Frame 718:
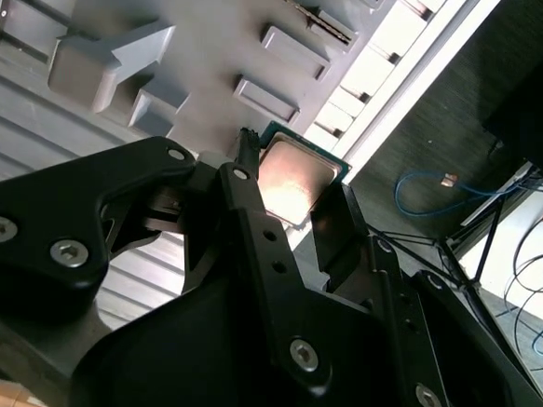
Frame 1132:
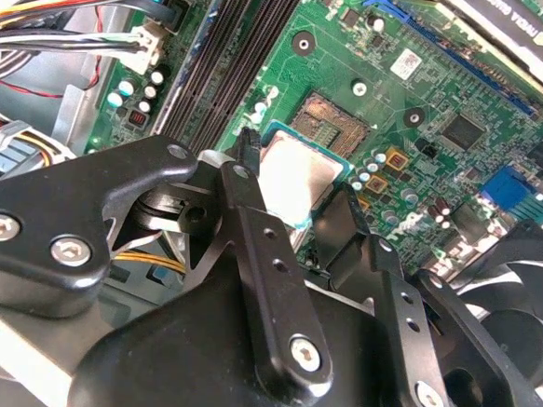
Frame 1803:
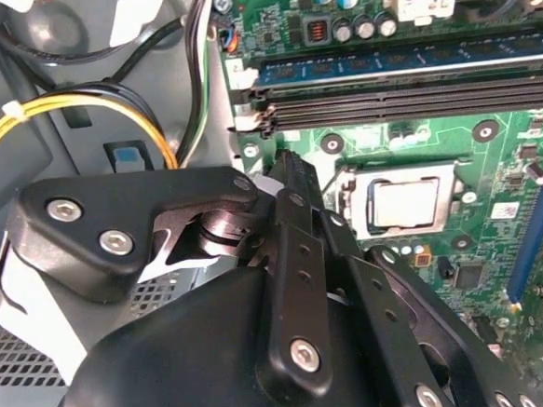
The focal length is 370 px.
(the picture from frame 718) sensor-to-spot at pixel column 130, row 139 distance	358 millimetres
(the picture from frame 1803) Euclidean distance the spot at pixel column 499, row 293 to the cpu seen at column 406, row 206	109 millimetres
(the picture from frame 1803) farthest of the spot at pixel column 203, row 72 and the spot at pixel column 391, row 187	the spot at pixel column 391, row 187
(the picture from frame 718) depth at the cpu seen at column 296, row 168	148 millimetres
